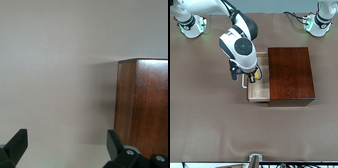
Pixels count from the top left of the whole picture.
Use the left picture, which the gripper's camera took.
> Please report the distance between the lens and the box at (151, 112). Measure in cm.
It's 43.1 centimeters away.
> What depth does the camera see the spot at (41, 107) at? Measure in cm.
Close to 64.3 centimeters.
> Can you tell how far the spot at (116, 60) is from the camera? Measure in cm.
That's 62.1 centimeters.
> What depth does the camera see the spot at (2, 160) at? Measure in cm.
That's 9.9 centimeters.
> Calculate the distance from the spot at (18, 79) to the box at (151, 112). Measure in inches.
22.3 inches or so.
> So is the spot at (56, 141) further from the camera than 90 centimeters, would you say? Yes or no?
No.
